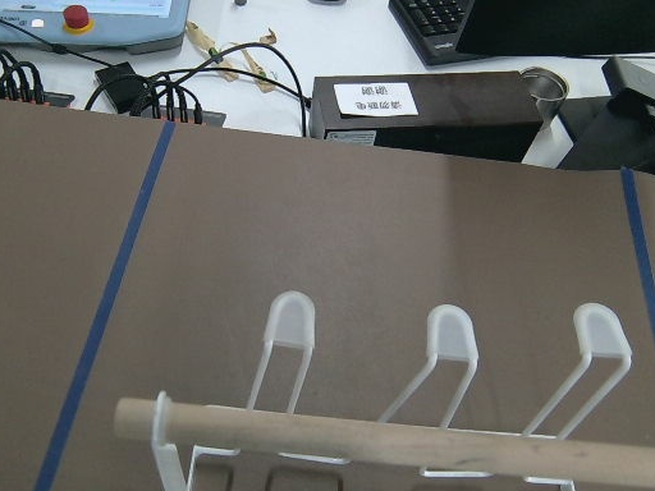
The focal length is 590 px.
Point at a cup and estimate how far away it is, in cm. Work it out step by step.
Position in the image: (548, 88)
Edge pixels: (539, 67), (557, 112)
Apparent size = √((557 − 539)² + (112 − 67)²) = 48 px
Physical size ≈ 5.6 cm
Depth = focal length × physical size ÷ apparent size = 590 × 5.6 ÷ 48 = 68.8 cm
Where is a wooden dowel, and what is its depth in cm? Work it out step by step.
Position in the image: (215, 427)
Edge pixels: (420, 466), (424, 428)
Apparent size = √((424 − 420)² + (466 − 428)²) = 38 px
Physical size ≈ 1.3 cm
Depth = focal length × physical size ÷ apparent size = 590 × 1.3 ÷ 38 = 20.2 cm
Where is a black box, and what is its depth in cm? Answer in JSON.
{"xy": [473, 114], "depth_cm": 60.1}
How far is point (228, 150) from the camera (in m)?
0.51
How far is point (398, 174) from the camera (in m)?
0.50
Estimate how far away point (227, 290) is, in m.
0.43
